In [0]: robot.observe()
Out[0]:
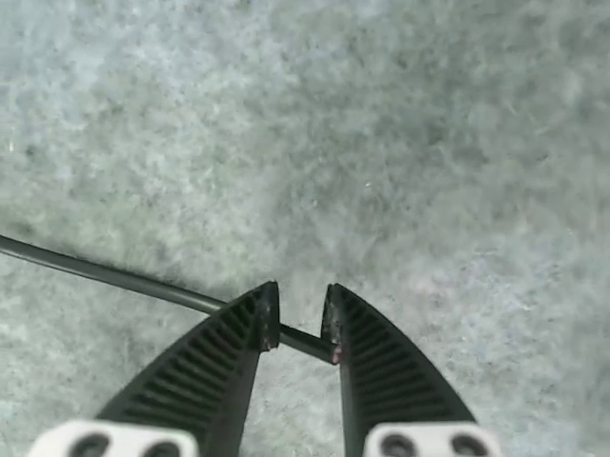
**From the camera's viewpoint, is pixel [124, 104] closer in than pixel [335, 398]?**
Yes

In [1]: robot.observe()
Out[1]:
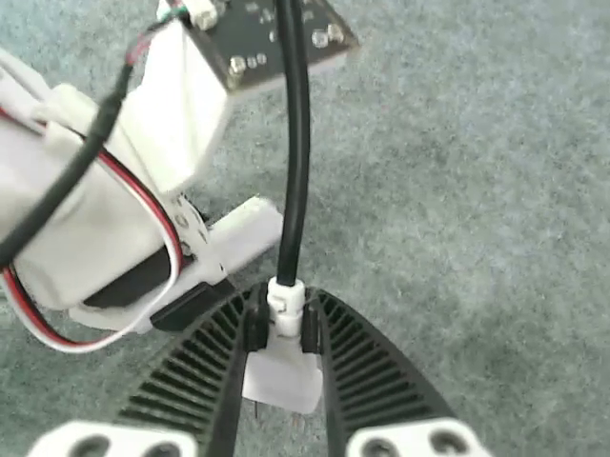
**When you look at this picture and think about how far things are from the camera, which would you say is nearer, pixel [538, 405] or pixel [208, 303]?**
Pixel [208, 303]

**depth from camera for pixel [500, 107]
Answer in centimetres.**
~26.8 centimetres

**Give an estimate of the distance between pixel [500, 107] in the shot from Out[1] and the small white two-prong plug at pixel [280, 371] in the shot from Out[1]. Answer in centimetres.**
~22.0 centimetres

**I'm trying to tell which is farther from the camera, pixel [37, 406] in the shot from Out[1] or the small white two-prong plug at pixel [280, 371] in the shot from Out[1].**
Pixel [37, 406] in the shot from Out[1]

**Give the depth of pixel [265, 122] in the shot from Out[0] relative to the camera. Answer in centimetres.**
~12.6 centimetres

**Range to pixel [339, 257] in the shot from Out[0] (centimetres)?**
~13.6 centimetres

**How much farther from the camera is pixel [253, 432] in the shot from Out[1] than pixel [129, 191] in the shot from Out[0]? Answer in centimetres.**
6.7 centimetres

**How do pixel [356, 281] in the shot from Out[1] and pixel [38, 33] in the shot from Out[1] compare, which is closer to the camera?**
Pixel [356, 281] in the shot from Out[1]

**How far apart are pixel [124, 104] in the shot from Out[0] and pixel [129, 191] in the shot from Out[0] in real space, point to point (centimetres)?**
~2.8 centimetres

